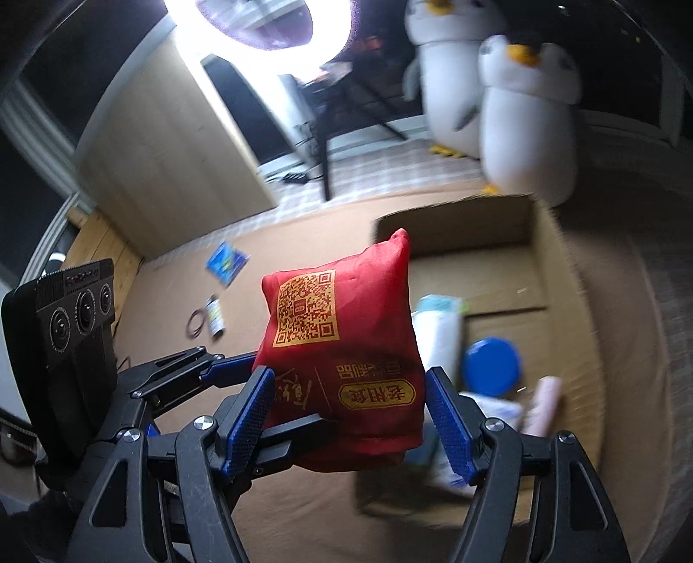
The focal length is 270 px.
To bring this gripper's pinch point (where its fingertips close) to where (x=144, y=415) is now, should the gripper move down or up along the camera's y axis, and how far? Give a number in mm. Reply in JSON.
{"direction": "down", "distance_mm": 24}

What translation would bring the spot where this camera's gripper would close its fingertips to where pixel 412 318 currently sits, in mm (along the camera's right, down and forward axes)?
(54, -22, 92)

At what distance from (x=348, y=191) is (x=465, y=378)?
328mm

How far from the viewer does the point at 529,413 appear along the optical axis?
0.154 meters

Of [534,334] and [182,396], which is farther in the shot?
[534,334]

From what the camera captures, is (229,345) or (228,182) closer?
(229,345)

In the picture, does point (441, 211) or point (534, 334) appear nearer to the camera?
point (534, 334)

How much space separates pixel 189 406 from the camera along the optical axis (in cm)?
32.8

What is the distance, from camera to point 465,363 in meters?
0.202

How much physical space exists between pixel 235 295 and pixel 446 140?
40.1cm

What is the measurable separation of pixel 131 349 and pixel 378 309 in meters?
0.677

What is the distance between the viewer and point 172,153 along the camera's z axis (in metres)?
0.379

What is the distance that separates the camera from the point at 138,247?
2.086 feet

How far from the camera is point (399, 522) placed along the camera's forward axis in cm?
17.1

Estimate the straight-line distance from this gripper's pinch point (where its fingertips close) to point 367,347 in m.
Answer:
0.028

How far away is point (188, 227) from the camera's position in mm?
542

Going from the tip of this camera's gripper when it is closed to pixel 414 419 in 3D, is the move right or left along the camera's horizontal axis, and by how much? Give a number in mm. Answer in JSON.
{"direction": "right", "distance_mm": 29}

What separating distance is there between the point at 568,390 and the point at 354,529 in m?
0.220

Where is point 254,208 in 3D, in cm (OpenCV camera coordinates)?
(-18.1, -17.9, 47.4)

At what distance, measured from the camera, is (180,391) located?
134 mm

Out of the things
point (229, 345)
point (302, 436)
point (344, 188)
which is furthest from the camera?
point (344, 188)

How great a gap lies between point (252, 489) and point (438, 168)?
49.3cm

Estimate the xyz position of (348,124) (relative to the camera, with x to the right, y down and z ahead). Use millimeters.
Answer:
(2, -357, 456)

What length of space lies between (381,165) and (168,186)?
1.475ft

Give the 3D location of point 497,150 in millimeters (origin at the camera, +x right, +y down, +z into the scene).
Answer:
(156, -157, 216)

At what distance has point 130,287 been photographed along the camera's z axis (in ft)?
2.192

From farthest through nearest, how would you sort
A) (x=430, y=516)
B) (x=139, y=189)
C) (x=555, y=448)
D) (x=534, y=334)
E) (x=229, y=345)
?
(x=139, y=189) > (x=229, y=345) > (x=534, y=334) > (x=430, y=516) > (x=555, y=448)
